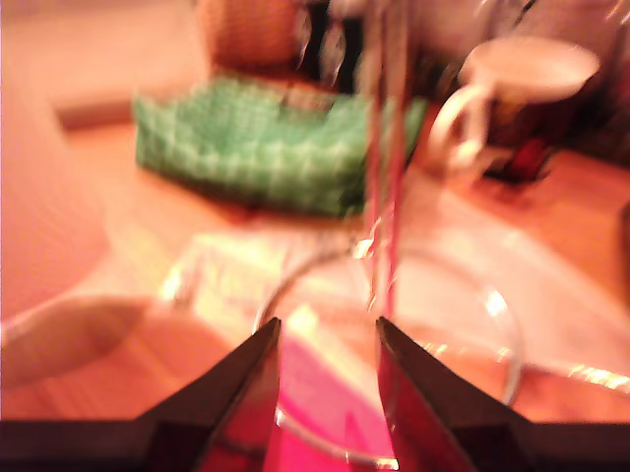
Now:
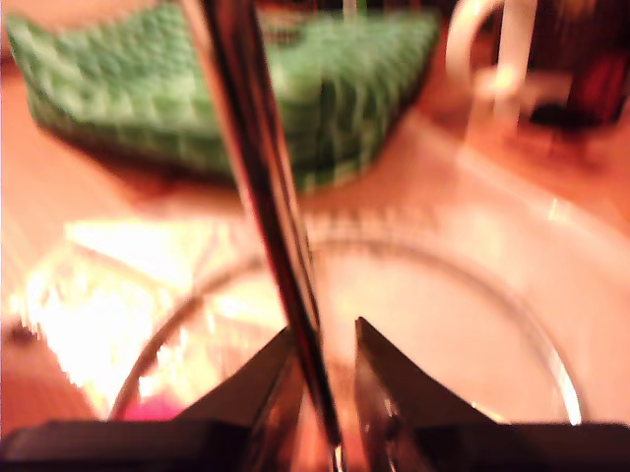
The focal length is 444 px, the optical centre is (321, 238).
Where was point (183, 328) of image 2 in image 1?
[285, 296]
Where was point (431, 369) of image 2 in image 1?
[434, 314]
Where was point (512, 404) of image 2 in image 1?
[478, 329]
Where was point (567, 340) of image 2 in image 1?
[507, 299]
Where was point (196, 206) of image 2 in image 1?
[275, 225]
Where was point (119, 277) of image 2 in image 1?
[236, 268]
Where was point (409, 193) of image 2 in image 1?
[413, 219]
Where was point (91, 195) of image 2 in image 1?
[199, 217]
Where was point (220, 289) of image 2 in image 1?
[304, 273]
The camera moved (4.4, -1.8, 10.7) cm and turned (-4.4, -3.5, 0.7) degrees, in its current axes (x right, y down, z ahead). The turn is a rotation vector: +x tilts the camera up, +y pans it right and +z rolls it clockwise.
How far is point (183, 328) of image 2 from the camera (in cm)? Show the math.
Match in image 1: (285, 296)
Lens distortion: small
Without the rotation = (285, 296) rotated by (4.4, 3.5, -0.7) degrees = (313, 262)
Parallax in x = 313 − 183 = 130 px
Pixels from centre = 313 − 321 = -8 px
Depth = (focal length × move right − pixels from centre × move ahead) ÷ parallax = (444 × 4.4 − (-8) × 10.7) ÷ 130 = (1953.6 − (-85.6)) ÷ 130 = 2039.2 ÷ 130 = 15.7 cm
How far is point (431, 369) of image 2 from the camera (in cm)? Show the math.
Match in image 1: (434, 314)
Lens distortion: small
Without the rotation = (434, 314) rotated by (4.4, 3.5, -0.7) degrees = (463, 279)
Parallax in y = 279 − 369 = -90 px
Pixels from centre = 279 − 238 = 41 px
Depth = (focal length × move down − pixels from centre × move ahead) ÷ parallax = (444 × (-1.8) − 41 × 10.7) ÷ (-90) = (-799.2 − 438.7) ÷ (-90) = -1237.9 ÷ (-90) = 13.8 cm
